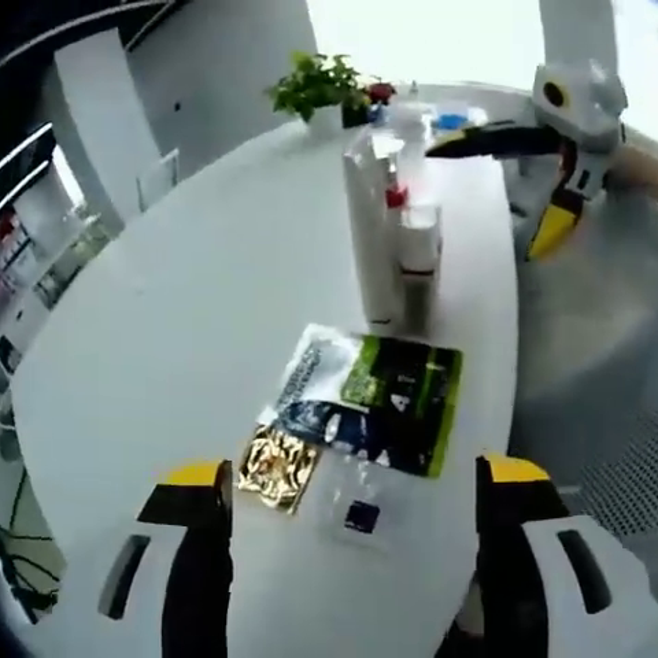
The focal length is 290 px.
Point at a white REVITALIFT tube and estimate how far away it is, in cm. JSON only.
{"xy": [365, 181], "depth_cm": 15.3}
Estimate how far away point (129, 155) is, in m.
1.641
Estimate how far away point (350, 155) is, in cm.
13.6
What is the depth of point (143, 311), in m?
0.401
